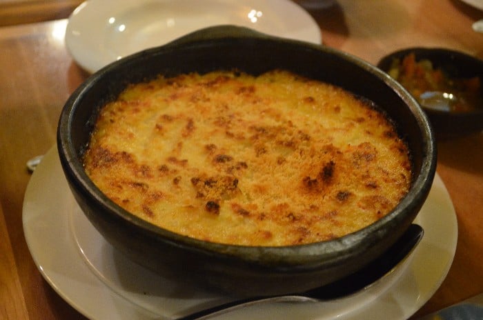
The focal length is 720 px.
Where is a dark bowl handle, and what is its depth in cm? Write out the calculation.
Pixel: (218, 34)
Edge pixels: (163, 45), (277, 37)
Size in pixels = sqrt((277 - 163)^2 + (45 - 37)^2) = 114 px
True size ≈ 7.0 cm
Depth = focal length * true size / size in pixels = 720 * 7.0 / 114 = 44.2 cm
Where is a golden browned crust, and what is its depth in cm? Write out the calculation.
Pixel: (250, 158)
Edge pixels: (90, 145), (410, 170)
Size in pixels = sqrt((410 - 90)^2 + (170 - 145)^2) = 321 px
True size ≈ 17.3 cm
Depth = focal length * true size / size in pixels = 720 * 17.3 / 321 = 38.8 cm
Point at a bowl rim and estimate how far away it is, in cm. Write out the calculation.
Pixel: (237, 250)
Edge pixels: (57, 139), (424, 194)
Size in pixels = sqrt((424 - 57)^2 + (194 - 139)^2) = 371 px
True size ≈ 16.7 cm
Depth = focal length * true size / size in pixels = 720 * 16.7 / 371 = 32.4 cm
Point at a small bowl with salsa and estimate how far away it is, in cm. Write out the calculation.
Pixel: (442, 86)
Edge pixels: (399, 50), (482, 121)
Size in pixels = sqrt((482 - 399)^2 + (121 - 50)^2) = 109 px
True size ≈ 7.6 cm
Depth = focal length * true size / size in pixels = 720 * 7.6 / 109 = 50.2 cm
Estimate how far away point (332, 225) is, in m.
0.353
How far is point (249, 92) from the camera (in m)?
0.437
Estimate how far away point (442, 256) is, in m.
0.366
